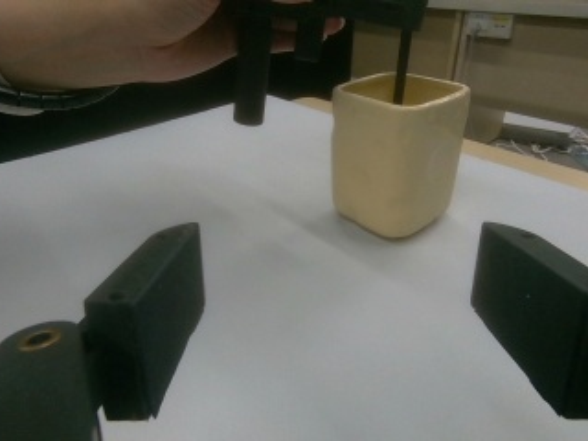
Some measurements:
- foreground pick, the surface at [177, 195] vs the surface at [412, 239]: The surface at [412, 239]
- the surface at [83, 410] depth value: 4.7cm
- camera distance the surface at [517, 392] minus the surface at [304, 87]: -106.2cm
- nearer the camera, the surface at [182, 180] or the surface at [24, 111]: The surface at [24, 111]
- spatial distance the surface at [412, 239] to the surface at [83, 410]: 30.6cm
